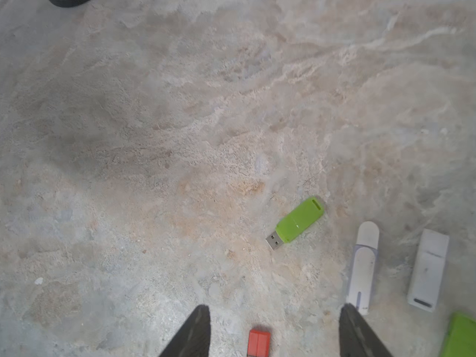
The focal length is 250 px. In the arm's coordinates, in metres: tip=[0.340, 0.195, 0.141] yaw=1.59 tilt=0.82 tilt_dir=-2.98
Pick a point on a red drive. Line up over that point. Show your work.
Red drive: pixel (258, 342)
Spot straight below the gripper: (298, 290)
Error right in the image ~ -0.033 m
Error up in the image ~ -0.036 m
Image right, in the arm's axes = (cos(yaw), sin(yaw)) = (cos(1.59), sin(1.59)) = (-0.019, 1.000)
Image up, in the arm's axes = (-sin(yaw), cos(yaw)) = (-1.000, -0.019)
Move = error right * image right + error up * image up = -0.033 * (-0.019, 1.000) + (-0.036) * (-1.000, -0.019) = (0.037, -0.032) m
New position = tip + move = (0.340, 0.195) + (0.037, -0.032) = (0.377, 0.163) m
Length of the move = sqrt(0.037**2 + (-0.032)**2) = 0.049 m
Lined up to begin with (within 0.02 m)? 0.049 >= 0.02, so no
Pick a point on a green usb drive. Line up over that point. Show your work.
Green usb drive: pixel (305, 215)
Spot straight below the gripper: (298, 290)
Error right in the image ~ 0.009 m
Error up in the image ~ 0.059 m
Image right, in the arm's axes = (cos(yaw), sin(yaw)) = (cos(1.59), sin(1.59)) = (-0.019, 1.000)
Image up, in the arm's axes = (-sin(yaw), cos(yaw)) = (-1.000, -0.019)
Move = error right * image right + error up * image up = 0.009 * (-0.019, 1.000) + 0.059 * (-1.000, -0.019) = (-0.059, 0.008) m
New position = tip + move = (0.340, 0.195) + (-0.059, 0.008) = (0.281, 0.203) m
Length of the move = sqrt((-0.059)**2 + 0.008**2) = 0.060 m
Lined up to begin with (within 0.02 m)? 0.060 >= 0.02, so no
